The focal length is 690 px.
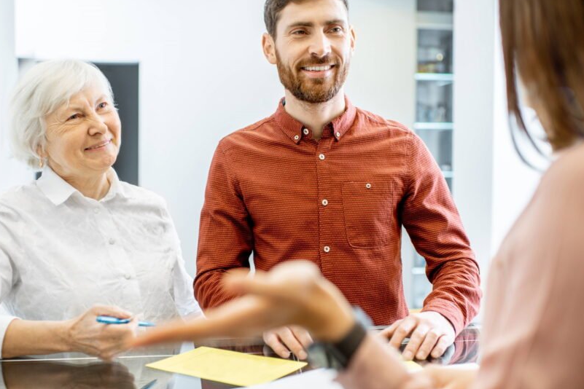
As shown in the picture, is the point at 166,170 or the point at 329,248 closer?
the point at 329,248

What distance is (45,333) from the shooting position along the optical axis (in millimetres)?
1306

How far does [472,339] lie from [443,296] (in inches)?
6.6

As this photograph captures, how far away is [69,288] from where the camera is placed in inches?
65.5

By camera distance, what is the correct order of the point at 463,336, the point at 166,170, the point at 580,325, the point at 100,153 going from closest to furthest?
1. the point at 580,325
2. the point at 463,336
3. the point at 100,153
4. the point at 166,170

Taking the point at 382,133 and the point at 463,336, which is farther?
the point at 382,133

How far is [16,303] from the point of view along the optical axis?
5.47 ft

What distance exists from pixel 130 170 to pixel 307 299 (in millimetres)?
5176

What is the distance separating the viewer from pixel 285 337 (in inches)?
50.7

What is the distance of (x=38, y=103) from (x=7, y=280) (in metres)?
0.49

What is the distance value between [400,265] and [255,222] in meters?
0.44

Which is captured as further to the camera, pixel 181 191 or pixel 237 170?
pixel 181 191

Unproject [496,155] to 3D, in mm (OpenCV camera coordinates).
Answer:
(1051, -200, 3559)

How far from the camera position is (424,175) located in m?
1.95

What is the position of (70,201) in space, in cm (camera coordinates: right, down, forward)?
(-58, 2, 180)

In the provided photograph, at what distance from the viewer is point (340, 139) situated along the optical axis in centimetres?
200

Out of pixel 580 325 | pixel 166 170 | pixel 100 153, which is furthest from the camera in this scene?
pixel 166 170

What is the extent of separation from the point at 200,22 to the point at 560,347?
17.1ft

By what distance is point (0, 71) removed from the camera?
418 cm

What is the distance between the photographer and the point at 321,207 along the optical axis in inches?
75.5

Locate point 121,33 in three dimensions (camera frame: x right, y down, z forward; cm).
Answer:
(-132, -124, 534)

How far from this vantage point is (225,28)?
18.0 ft

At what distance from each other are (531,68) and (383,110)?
497 centimetres
